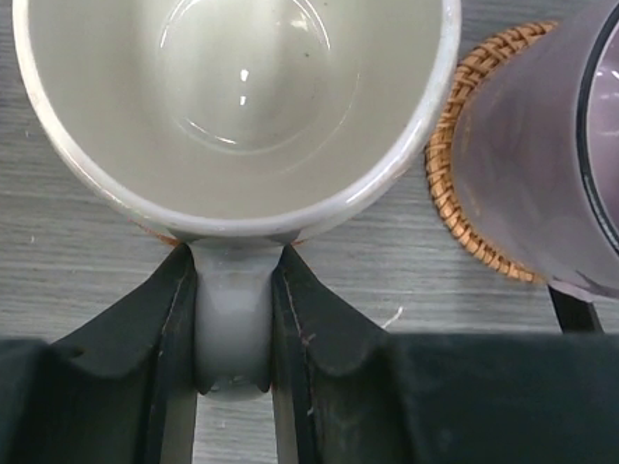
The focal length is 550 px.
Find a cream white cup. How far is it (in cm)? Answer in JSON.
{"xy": [239, 9], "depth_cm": 15.9}
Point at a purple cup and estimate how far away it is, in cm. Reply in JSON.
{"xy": [574, 143], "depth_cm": 11.6}
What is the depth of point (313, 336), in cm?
8.2
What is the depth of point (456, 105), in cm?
20.5
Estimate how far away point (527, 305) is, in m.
0.207
